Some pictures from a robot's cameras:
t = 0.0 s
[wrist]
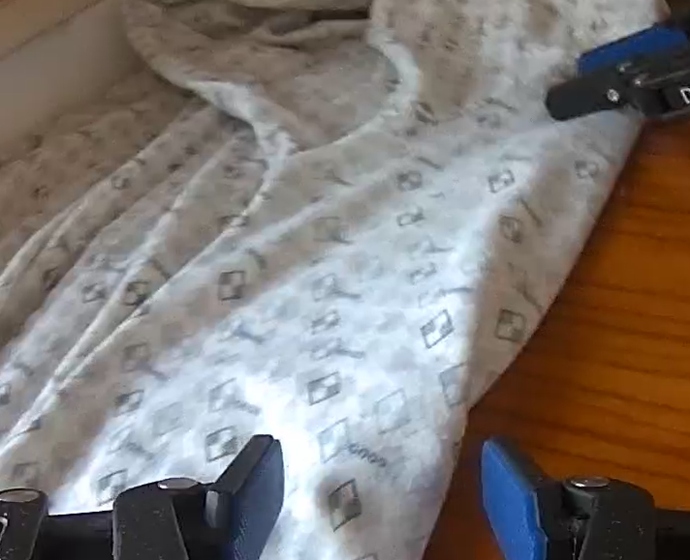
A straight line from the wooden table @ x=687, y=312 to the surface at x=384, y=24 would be 25.4 cm long.
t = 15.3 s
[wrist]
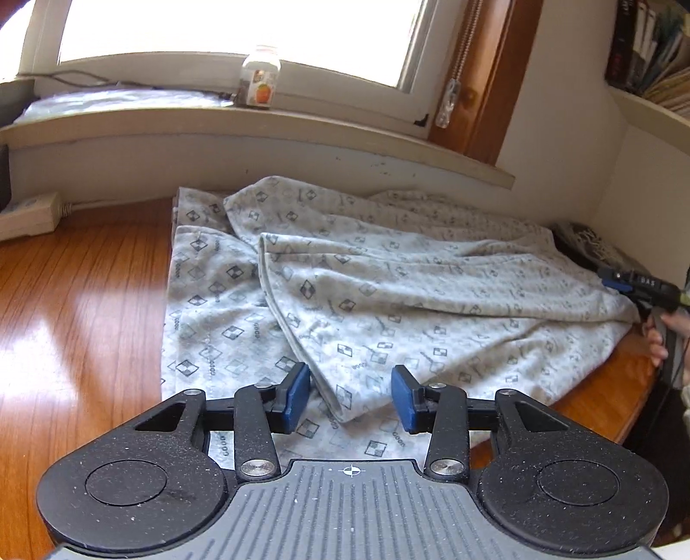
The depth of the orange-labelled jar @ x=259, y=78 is 30.0 cm.
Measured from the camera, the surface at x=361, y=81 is 42.2 cm away.
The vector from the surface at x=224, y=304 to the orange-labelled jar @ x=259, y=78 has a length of 28.2 cm.
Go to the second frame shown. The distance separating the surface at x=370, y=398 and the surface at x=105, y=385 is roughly 14.2 cm.
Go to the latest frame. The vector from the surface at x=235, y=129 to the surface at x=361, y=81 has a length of 25.5 cm.
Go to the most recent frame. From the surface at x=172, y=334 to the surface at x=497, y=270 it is 33.4 cm.
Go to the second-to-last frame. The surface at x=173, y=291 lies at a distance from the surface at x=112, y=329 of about 2.4 cm.
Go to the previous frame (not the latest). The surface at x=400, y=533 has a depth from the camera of 14.5 cm.
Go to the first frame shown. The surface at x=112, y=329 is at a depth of 23.3 cm.
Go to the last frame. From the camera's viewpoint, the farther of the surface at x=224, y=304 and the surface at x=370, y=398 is the surface at x=224, y=304.
